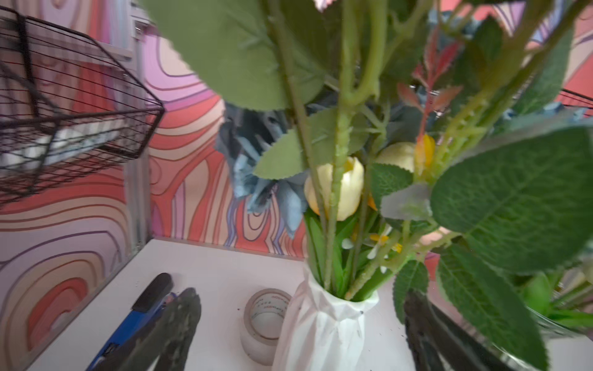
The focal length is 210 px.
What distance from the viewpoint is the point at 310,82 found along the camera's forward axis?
0.082 meters

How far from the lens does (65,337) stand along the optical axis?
302 millimetres

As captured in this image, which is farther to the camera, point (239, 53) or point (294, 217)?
point (294, 217)

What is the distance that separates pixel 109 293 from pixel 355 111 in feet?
1.671

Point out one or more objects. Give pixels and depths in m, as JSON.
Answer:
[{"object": "cream tulip", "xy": [346, 189], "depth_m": 0.112}, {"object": "tape roll", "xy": [266, 317], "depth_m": 0.385}]

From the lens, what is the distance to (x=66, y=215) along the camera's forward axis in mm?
341

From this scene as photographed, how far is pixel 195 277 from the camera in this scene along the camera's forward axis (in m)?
0.437

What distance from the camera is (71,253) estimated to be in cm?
36.0

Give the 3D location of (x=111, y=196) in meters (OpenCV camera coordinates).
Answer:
(-0.386, 0.028, 0.429)

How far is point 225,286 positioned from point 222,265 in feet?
0.190

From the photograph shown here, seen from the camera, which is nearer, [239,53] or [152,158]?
[239,53]

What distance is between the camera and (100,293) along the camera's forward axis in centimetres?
37.2

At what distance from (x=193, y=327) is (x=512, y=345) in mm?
126

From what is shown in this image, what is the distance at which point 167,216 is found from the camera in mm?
527

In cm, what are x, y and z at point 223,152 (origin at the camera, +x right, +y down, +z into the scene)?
(-4.5, -1.7, 12.7)

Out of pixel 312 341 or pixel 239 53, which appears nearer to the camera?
pixel 239 53

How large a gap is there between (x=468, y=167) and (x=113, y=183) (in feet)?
1.860

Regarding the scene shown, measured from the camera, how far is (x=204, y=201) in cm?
51.8
